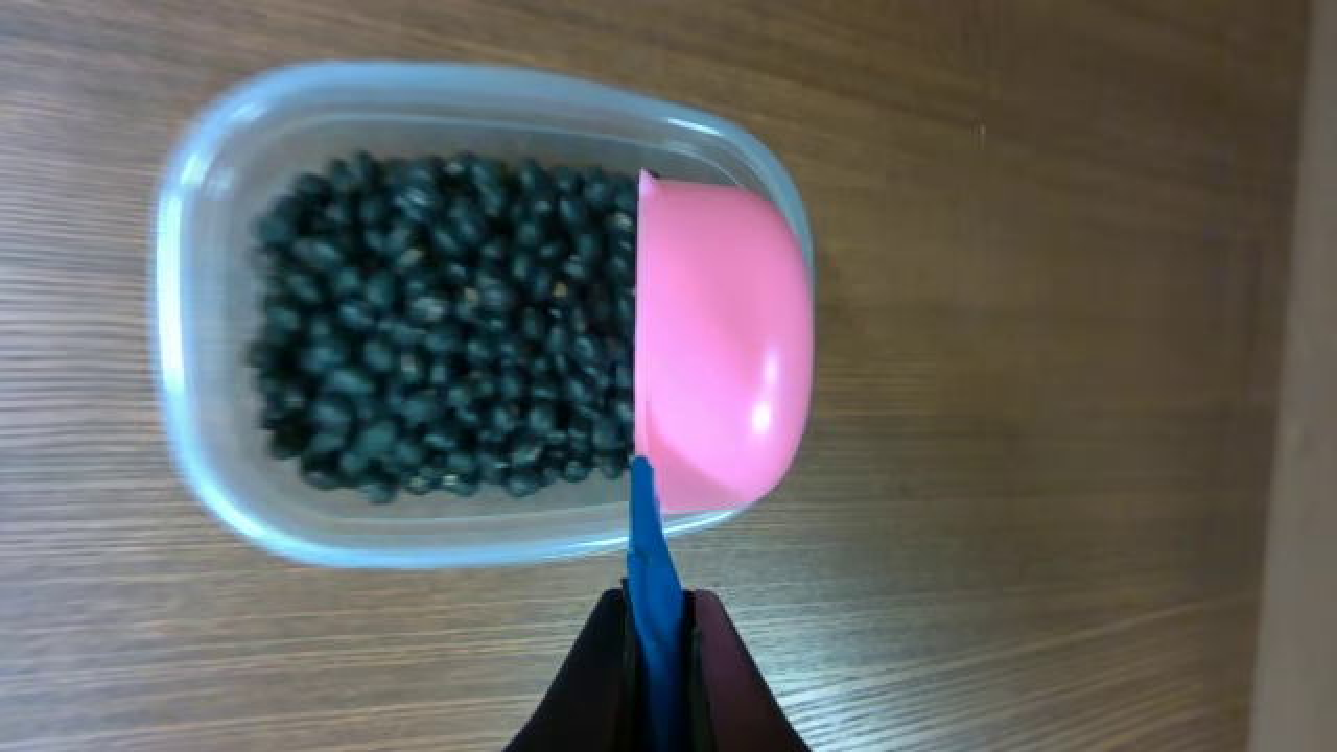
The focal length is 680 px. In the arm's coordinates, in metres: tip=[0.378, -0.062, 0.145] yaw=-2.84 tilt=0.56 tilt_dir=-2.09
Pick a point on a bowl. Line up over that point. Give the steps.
Bowl: pixel (314, 111)
Spot straight below the gripper: (512, 482)
Gap right in the image ≈ -0.046 m
Gap up in the image ≈ 0.090 m
Image right, in the arm's axes = (cos(yaw), sin(yaw)) = (cos(-2.84), sin(-2.84)) = (-0.955, -0.297)
Image up, in the arm's axes = (-sin(yaw), cos(yaw)) = (0.297, -0.955)
Move = gap right × image right + gap up × image up = -0.046 × (-0.955, -0.297) + 0.090 × (0.297, -0.955) = (0.071, -0.072) m
Goal = tip + move = (0.378, -0.062) + (0.071, -0.072) = (0.449, -0.134) m
Length of the move = √(0.071² + (-0.072)²) = 0.101 m
Lined up already (within 0.02 m)? 0.101 ≥ 0.02, so no
